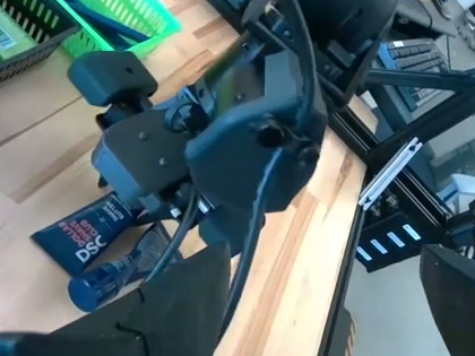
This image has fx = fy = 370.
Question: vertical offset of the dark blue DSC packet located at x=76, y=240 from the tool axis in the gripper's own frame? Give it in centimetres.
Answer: down: 8.0

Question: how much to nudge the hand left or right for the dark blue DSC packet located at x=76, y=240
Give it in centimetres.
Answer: left: 18.6

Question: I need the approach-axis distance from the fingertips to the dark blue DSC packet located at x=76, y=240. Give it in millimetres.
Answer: 165

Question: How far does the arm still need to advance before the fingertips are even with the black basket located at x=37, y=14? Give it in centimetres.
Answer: 26.5

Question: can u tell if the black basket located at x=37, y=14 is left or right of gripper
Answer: left

